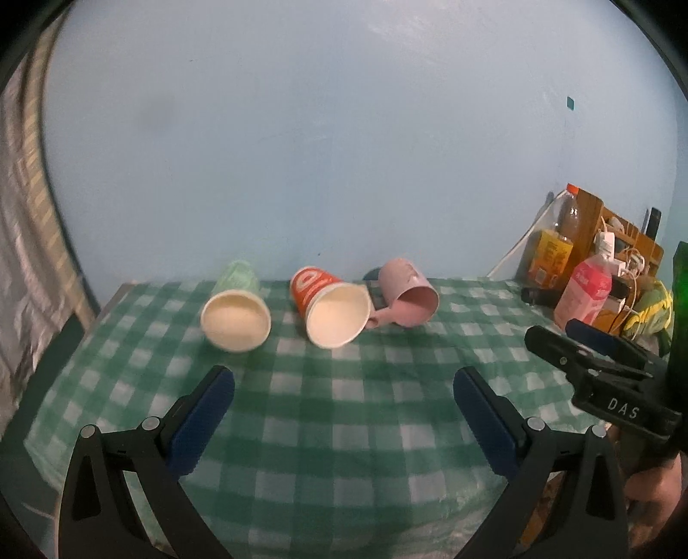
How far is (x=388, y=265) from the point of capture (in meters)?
0.430

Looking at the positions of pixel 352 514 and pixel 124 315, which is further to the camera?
pixel 124 315

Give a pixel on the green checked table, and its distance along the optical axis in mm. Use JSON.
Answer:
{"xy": [344, 422], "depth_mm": 253}

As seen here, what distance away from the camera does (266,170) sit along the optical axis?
14.38 inches

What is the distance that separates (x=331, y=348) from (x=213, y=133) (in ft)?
1.187

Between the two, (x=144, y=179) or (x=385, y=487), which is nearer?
(x=385, y=487)

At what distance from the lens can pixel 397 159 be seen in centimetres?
38.2

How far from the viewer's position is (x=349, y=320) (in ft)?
1.185

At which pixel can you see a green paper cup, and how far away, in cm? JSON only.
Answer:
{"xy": [235, 308], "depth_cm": 32.9}

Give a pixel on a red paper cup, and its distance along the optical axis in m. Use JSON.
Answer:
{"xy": [333, 305], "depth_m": 0.369}

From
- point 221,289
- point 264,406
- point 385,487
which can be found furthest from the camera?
point 221,289

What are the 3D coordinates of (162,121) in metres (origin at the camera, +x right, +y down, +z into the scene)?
(-0.283, -0.266, 0.280)

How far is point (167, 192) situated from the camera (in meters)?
0.348

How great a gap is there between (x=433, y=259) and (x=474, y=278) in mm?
124

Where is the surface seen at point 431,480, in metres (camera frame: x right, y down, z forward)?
(0.086, 0.184, 0.196)

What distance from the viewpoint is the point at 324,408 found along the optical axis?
0.868 feet

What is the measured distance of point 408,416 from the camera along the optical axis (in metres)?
0.261

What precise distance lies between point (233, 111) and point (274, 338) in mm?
340

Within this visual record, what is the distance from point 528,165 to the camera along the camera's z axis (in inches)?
15.69

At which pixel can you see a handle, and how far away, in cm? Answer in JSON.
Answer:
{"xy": [385, 316], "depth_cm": 38.3}

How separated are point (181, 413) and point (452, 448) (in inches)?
10.36
